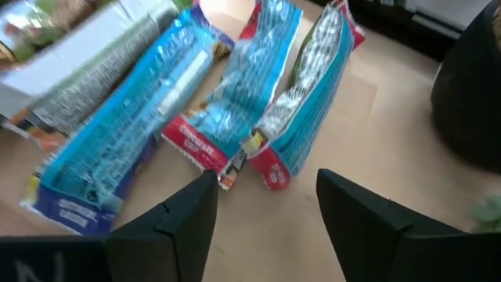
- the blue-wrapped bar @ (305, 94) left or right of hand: Right
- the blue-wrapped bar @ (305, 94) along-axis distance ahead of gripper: 3 centimeters
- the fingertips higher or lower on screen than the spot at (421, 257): Higher
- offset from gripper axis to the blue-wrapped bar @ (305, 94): 2 centimeters to the right, 3 centimeters up
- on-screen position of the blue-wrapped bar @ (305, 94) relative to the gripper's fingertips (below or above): Above
